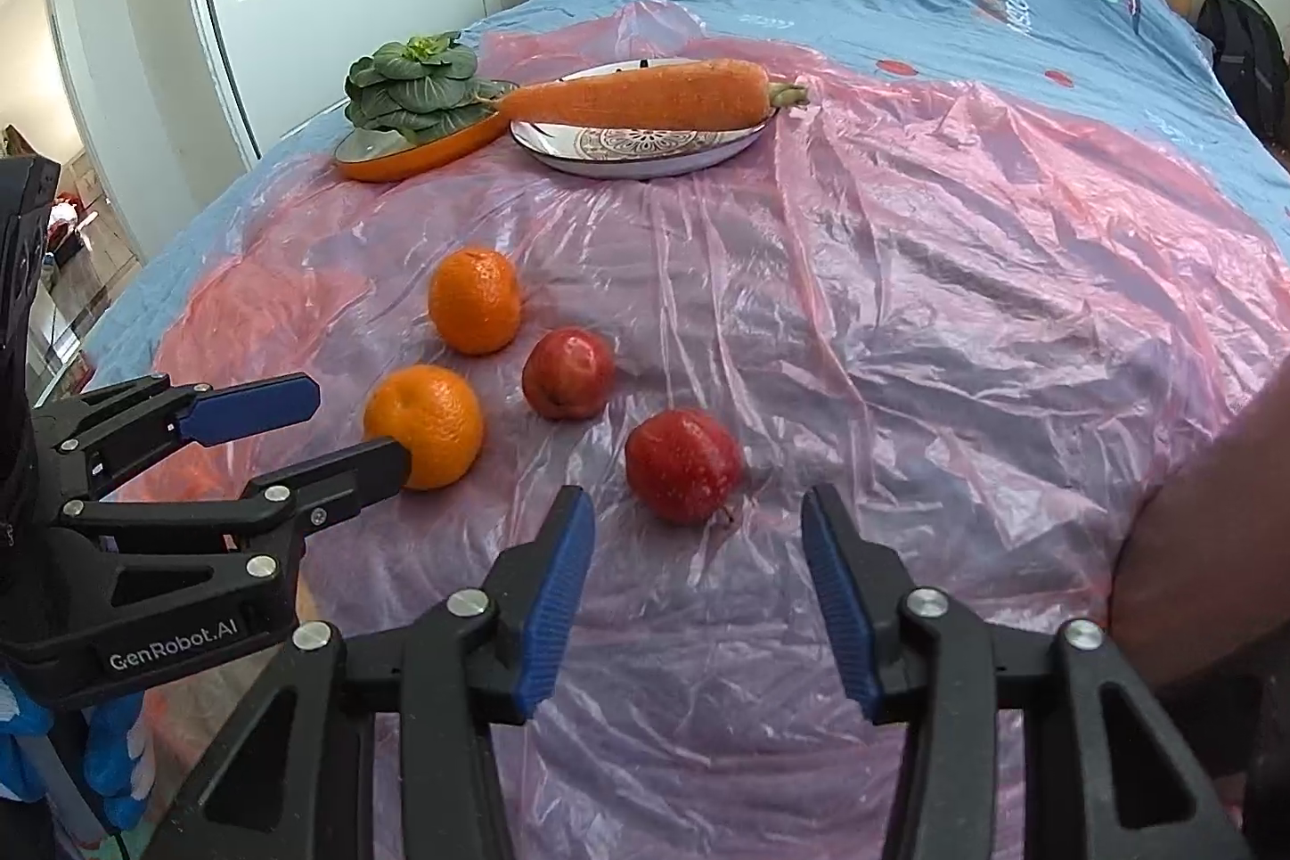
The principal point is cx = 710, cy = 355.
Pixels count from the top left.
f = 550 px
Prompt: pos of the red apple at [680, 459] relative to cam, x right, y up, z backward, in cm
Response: (-0.5, -3.0, -15.4)

